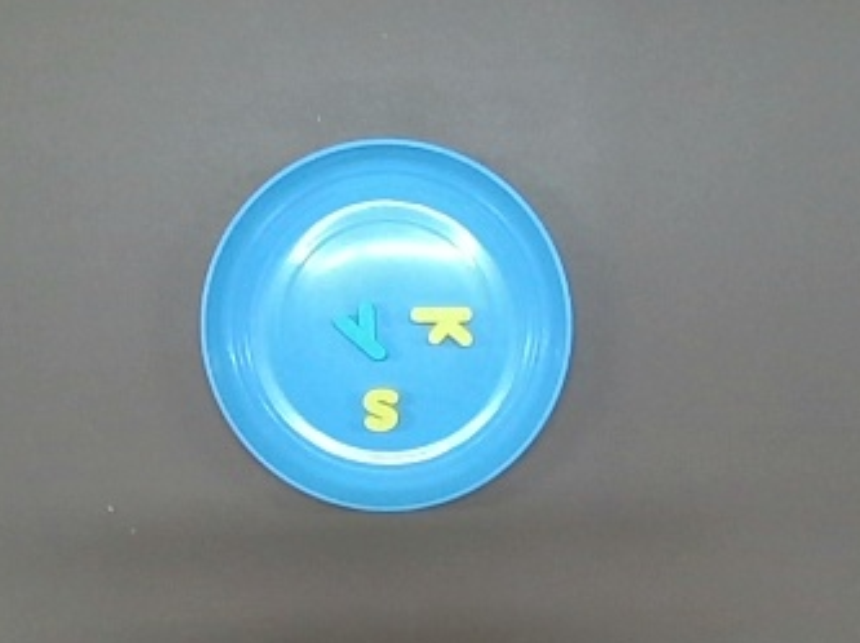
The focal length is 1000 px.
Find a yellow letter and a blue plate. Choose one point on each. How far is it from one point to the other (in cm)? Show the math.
Yellow letter: at (383, 398), depth ≈ 55.1 cm
Blue plate: at (383, 287), depth ≈ 54.7 cm
Gap across the image ≈ 6.0 cm
Depth gap = 55.1 − 54.7 = 0.4 cm
Distance = √(gap across the image² + depth gap²) = √(6.0² + 0.4²) = 6.0 cm
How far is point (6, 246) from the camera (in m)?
0.55
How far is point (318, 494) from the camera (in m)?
0.55
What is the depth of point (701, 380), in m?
0.56
